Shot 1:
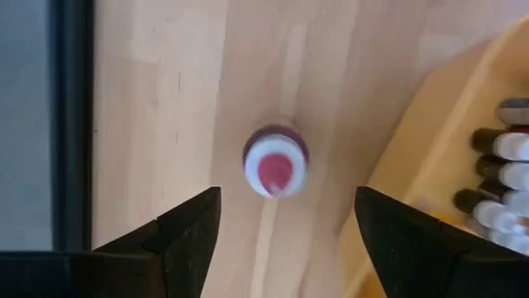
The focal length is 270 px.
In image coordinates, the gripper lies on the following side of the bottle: left.
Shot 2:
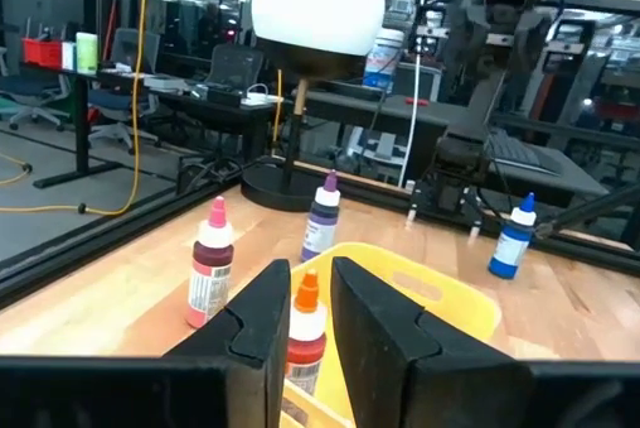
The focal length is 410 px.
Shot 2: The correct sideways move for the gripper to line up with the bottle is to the left.
